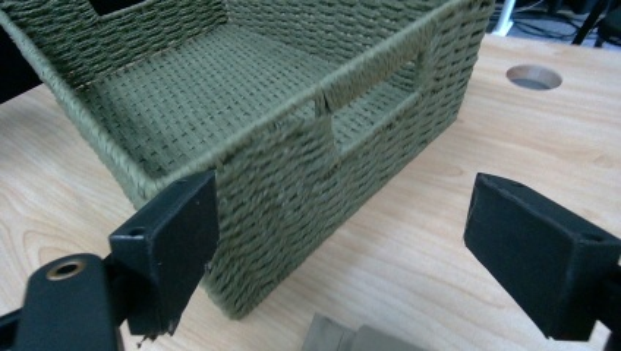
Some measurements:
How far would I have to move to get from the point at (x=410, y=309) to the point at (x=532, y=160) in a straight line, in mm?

164

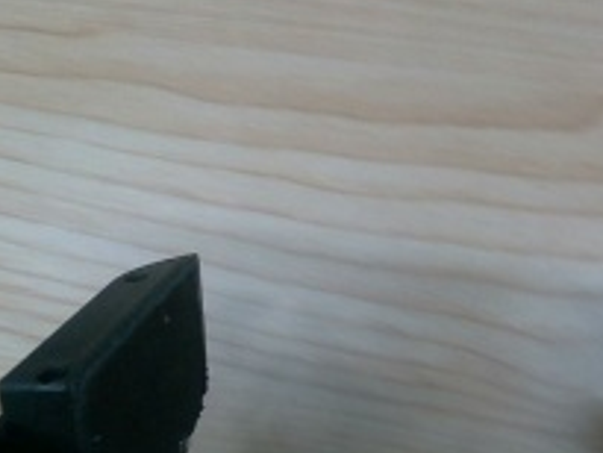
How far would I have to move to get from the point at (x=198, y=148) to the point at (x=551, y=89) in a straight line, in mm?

84

